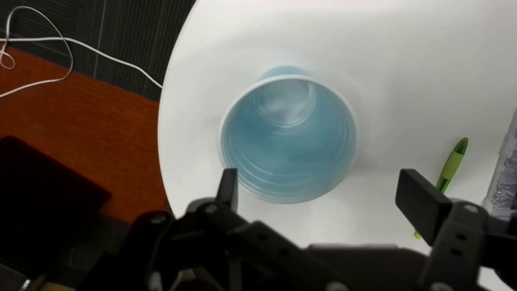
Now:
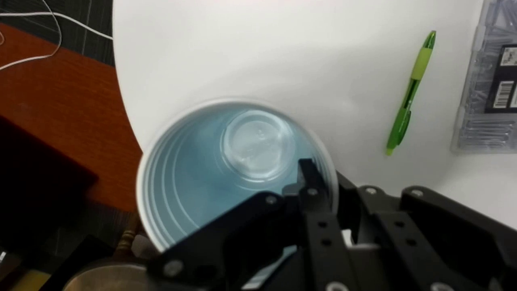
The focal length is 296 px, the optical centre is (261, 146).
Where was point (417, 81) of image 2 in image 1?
[447, 179]
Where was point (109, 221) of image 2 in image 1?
[122, 235]
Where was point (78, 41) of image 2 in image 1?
[89, 65]
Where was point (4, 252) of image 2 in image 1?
[27, 280]
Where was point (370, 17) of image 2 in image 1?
[405, 125]
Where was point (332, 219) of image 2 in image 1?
on the gripper
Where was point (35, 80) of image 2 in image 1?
[47, 102]
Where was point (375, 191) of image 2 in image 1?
on the gripper
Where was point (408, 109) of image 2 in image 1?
hidden
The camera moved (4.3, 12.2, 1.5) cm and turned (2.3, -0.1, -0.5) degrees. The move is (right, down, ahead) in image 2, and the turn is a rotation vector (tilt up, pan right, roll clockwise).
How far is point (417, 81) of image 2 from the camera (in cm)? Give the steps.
Same point in image 1: (447, 179)
Lens distortion: small
Corrected for the turn = (447, 179) rotated by (-2.3, 0.1, 0.5) degrees = (448, 193)
Disparity in y = 193 - 81 = 112 px
Pixels from centre = 193 - 146 = 47 px
Depth = (focal length * move down - pixels from centre * move ahead) / disparity = (296 * 12.2 - 47 * 1.5) / 112 = (3611.2 - 70.5) / 112 = 3540.7 / 112 = 31.6 cm
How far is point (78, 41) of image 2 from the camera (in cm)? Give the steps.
Same point in image 1: (89, 65)
Lens distortion: small
Corrected for the turn = (89, 65) rotated by (-2.3, 0.1, 0.5) degrees = (92, 76)
Disparity in y = 76 - 41 = 35 px
Pixels from centre = 76 - 146 = -70 px
Depth = (focal length * move down - pixels from centre * move ahead) / disparity = (296 * 12.2 - (-70) * 1.5) / 35 = (3611.2 - (-105)) / 35 = 3716.2 / 35 = 106.2 cm
